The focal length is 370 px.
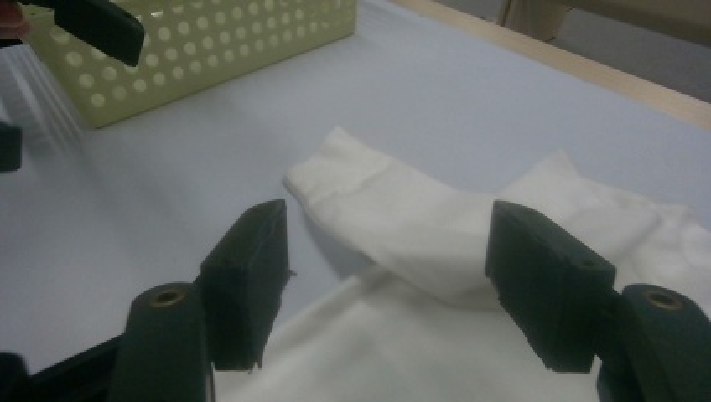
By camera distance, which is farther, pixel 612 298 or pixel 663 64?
pixel 663 64

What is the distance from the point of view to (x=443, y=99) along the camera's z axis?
1.005ft

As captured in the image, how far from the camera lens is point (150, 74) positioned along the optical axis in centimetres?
27.5

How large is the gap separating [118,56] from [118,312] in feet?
0.434

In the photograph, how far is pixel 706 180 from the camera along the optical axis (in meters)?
0.240

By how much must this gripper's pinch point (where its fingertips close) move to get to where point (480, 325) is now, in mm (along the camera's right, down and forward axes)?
(49, 51, 55)

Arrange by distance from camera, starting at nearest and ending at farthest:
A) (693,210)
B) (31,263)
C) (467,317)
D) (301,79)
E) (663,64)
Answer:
(467,317)
(31,263)
(693,210)
(301,79)
(663,64)

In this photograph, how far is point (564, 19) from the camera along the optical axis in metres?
2.005

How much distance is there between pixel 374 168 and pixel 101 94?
0.670ft

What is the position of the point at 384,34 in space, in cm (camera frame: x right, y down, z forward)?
(3.2, -18.1, 39.3)

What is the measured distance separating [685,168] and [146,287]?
1.130ft

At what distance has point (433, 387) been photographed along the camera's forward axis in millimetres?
150

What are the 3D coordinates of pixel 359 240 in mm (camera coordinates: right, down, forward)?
(2, 22, 202)

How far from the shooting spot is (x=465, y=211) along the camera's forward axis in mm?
213

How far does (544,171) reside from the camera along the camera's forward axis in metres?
0.226

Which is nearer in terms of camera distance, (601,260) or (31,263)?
(601,260)

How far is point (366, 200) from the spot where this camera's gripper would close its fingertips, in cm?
11.4

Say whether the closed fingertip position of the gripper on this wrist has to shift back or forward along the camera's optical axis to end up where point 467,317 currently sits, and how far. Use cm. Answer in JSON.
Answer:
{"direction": "forward", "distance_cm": 5.7}

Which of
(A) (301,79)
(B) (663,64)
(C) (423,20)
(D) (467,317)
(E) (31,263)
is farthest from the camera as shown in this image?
(B) (663,64)

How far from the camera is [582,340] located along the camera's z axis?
0.230 ft

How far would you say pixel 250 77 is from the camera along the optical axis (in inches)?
12.89

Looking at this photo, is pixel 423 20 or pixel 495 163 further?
pixel 423 20

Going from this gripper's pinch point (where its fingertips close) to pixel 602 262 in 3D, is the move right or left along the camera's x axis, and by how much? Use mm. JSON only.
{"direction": "right", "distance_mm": 38}

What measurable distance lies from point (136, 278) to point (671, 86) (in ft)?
7.336

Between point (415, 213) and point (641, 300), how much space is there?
15.6 cm

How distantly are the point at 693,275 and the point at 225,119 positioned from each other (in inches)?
11.93

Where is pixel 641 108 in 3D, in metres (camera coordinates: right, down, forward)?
(0.236, -0.077, 0.299)
